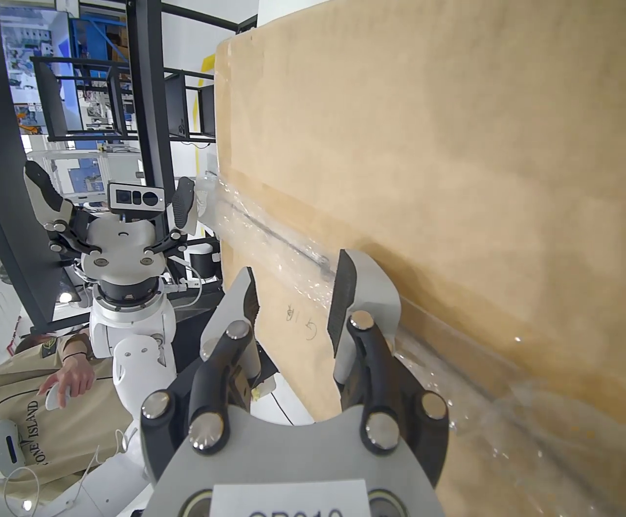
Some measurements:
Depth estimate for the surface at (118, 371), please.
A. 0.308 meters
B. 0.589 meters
A
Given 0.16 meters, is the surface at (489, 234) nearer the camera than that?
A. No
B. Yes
B
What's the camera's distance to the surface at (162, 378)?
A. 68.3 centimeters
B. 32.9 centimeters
B
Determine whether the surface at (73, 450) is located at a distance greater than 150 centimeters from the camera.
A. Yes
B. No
B
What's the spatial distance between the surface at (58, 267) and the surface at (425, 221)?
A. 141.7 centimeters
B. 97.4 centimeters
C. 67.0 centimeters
B
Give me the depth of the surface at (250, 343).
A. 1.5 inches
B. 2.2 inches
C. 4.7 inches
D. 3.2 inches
D
